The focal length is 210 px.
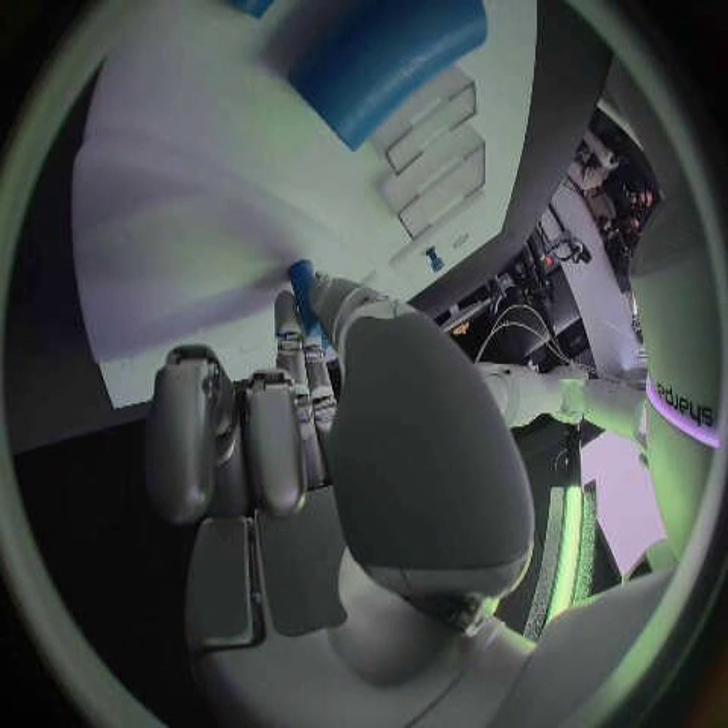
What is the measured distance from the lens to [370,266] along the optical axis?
18.7cm

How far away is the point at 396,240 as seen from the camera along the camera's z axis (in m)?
0.170

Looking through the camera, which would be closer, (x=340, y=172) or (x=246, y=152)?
(x=246, y=152)

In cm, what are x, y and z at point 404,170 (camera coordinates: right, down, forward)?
(2.4, -8.4, 9.1)

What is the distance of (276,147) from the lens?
6.4cm

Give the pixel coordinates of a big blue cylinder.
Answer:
(387,62)

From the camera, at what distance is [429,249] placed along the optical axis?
201 mm

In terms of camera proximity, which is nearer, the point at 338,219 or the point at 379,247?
the point at 338,219

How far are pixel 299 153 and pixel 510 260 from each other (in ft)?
2.230

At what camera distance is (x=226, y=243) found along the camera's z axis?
0.089 meters

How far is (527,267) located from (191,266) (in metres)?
0.792

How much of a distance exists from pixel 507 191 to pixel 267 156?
249mm

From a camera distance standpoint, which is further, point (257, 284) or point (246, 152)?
point (257, 284)

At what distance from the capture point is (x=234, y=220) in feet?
0.266

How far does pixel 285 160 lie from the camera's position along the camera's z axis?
7.0 cm

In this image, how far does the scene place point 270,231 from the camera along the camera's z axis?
100 mm

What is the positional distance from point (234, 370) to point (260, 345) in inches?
2.14

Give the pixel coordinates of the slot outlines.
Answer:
(440, 152)

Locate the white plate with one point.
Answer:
(182, 228)

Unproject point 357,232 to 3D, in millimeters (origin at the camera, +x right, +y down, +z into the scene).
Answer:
(-2, -77, 139)
